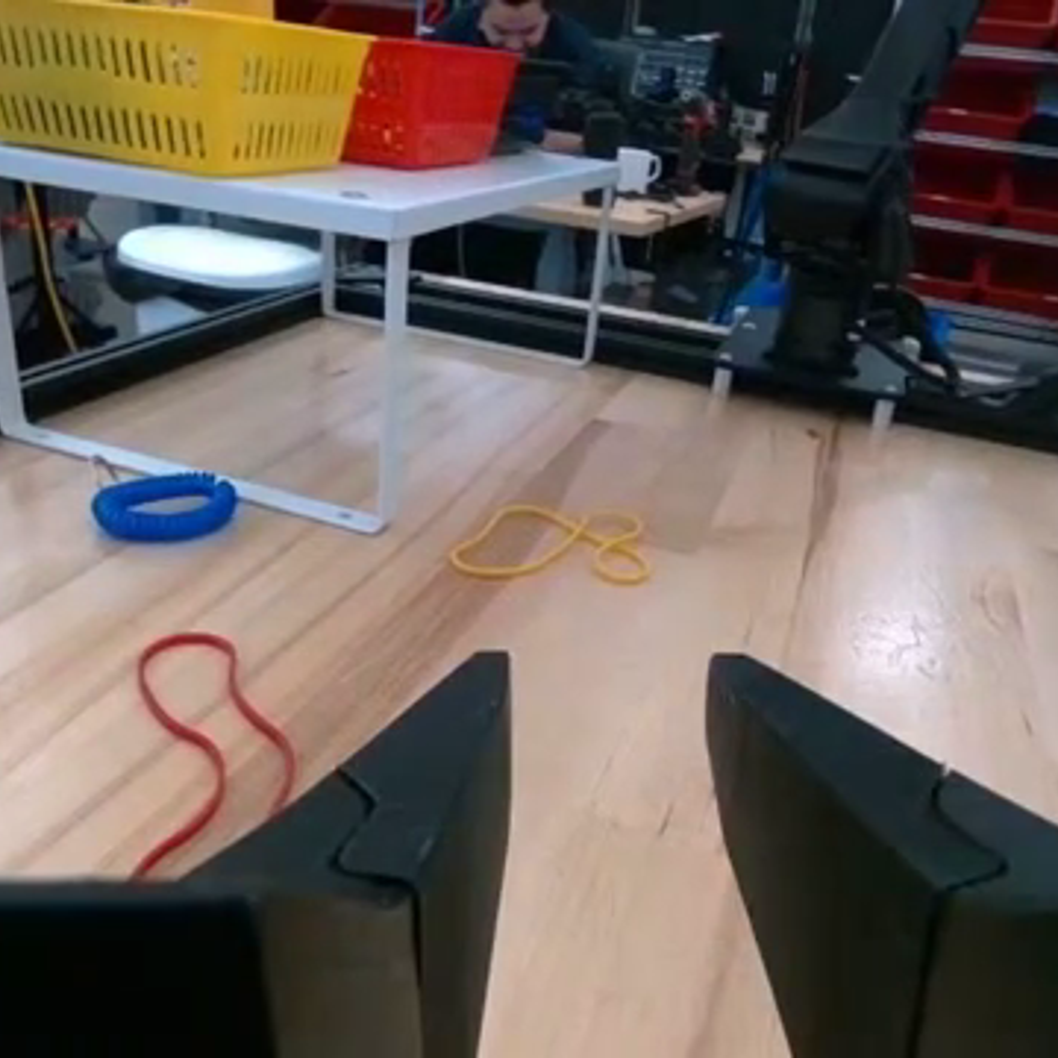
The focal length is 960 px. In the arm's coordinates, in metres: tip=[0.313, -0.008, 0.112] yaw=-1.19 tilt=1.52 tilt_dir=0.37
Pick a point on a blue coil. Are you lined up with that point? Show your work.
Blue coil: pixel (145, 527)
Going straight down, the gripper lands: below the image
Error right in the image ≈ -0.156 m
Error up in the image ≈ 0.263 m
Image right, in the arm's axes = (cos(yaw), sin(yaw)) = (cos(-1.19), sin(-1.19)) = (0.372, -0.928)
Image up, in the arm's axes = (-sin(yaw), cos(yaw)) = (0.928, 0.372)
Move = error right * image right + error up * image up = -0.156 * (0.372, -0.928) + 0.263 * (0.928, 0.372) = (0.186, 0.243) m
Goal = tip + move = (0.313, -0.008) + (0.186, 0.243) = (0.499, 0.235) m
Distance to move = sqrt(0.186^2 + 0.243^2) = 0.306 m
Lined up (within 0.02 m)? 0.306 >= 0.02, so no
